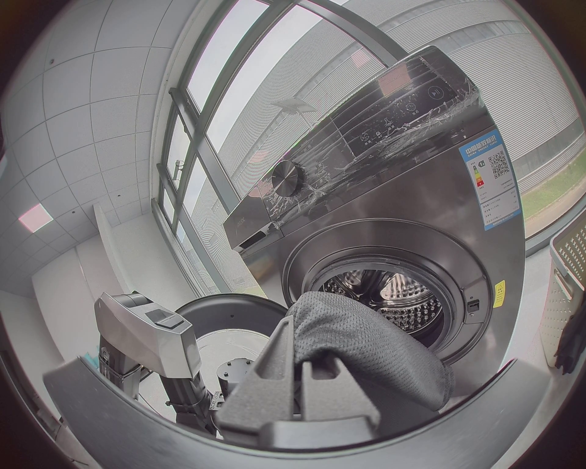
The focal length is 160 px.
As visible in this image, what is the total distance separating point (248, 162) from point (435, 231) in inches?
50.91

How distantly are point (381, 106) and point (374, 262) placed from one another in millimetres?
223

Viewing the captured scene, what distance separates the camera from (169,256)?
3055mm

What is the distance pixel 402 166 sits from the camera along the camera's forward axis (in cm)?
16.0

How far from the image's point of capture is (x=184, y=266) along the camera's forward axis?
3.009m

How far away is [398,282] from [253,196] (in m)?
0.572

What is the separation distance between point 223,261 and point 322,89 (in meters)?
2.176

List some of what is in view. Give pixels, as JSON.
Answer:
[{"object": "cloth", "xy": [360, 336]}]

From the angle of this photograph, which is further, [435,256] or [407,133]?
[435,256]

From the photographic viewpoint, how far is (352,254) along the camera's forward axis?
0.261m

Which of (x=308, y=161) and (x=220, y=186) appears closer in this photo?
(x=308, y=161)

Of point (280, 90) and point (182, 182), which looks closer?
point (280, 90)

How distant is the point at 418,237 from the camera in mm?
185

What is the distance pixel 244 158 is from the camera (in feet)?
3.931

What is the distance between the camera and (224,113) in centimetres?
113.2

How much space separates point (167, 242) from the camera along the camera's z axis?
10.015 ft

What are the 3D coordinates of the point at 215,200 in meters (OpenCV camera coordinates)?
(-0.864, -0.382, 1.645)

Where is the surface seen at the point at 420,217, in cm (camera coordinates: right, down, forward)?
(16.5, -2.2, 17.2)
